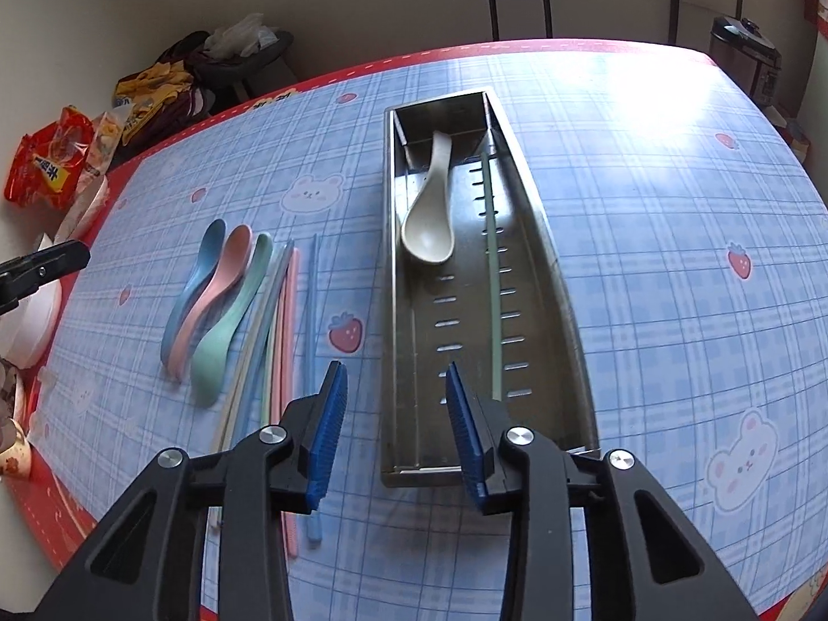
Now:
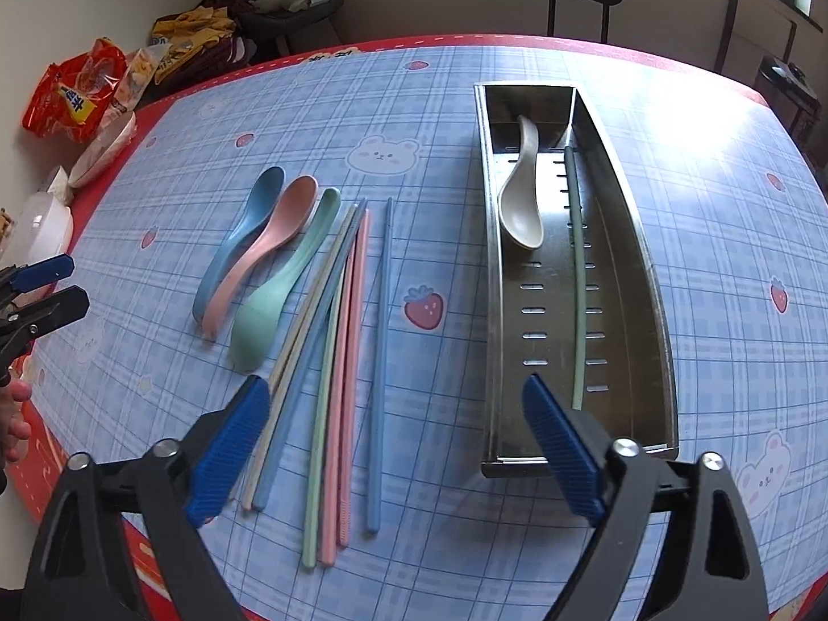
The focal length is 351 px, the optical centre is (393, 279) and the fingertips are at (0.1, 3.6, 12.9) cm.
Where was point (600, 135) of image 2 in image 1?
[506, 136]
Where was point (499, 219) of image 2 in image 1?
[397, 241]
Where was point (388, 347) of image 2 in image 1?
[316, 373]
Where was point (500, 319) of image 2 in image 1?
[392, 338]
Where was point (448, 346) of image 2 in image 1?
[368, 366]
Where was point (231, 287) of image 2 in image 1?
[187, 333]
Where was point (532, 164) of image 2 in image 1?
[443, 178]
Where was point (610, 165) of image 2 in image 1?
[515, 165]
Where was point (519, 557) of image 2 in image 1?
[455, 565]
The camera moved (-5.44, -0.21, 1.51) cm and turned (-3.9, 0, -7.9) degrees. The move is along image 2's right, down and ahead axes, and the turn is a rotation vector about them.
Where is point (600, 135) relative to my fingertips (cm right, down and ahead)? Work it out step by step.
Match in image 1: (506, 136)
Lens distortion: too large to triangulate
Estimated depth ≈ 20.5 cm
Right of the camera ≈ 14.9 cm
Down from the camera ≈ -10.4 cm
Offset = (right, down, depth) - fingertips = (14.9, -10.4, 20.5) - (0.1, 3.6, 12.9) = (14.8, -14.0, 7.6) cm
Would closing now pinch that exact spot? no
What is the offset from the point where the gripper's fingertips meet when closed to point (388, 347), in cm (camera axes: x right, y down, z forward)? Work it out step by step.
Match in image 1: (316, 373)
Lens distortion: small
With the camera's turn undone = (316, 373) rotated by (3.9, 0, 7.9) degrees = (307, 337)
Disparity in x = 307 - 388 = -81 px
Pixels from centre = 307 - 393 = -86 px
Depth = (focal length · move right - pixels from centre · move ahead) / disparity = (351 · (-5.44) - (-86) · 1.51) / (-81) = (-1909.44 - (-129.86)) / (-81) = -1779.58 / (-81) = 22.0 cm
Right of the camera = (x - centre x) · depth / focal length = (388 - 393) · 22.0 / 351 = -0.3 cm
Down from the camera = (y - centre y) · depth / focal length = (347 - 279) · 22.0 / 351 = 4.3 cm
Offset = (right, down, depth) - fingertips = (-0.3, 4.3, 22.0) - (0.1, 3.6, 12.9) = (-0.4, 0.7, 9.1) cm
Would closing now pinch that exact spot? no
